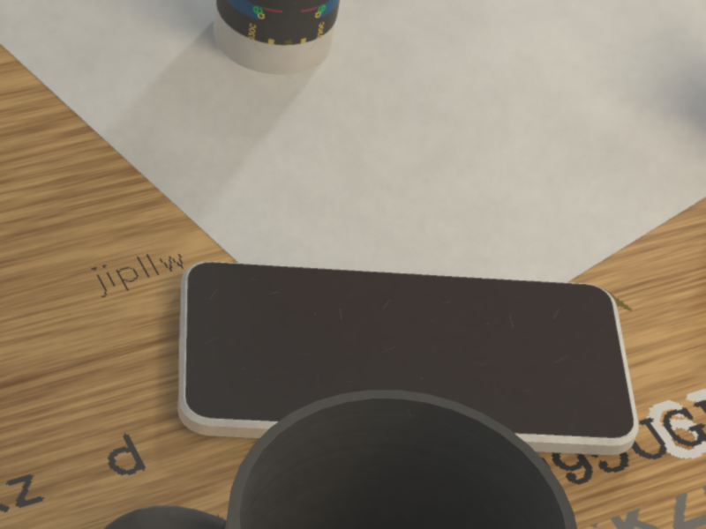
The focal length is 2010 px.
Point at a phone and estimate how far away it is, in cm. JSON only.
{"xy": [407, 342], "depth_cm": 68.7}
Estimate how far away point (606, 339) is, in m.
0.701
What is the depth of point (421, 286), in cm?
70.7
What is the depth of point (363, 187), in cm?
75.0
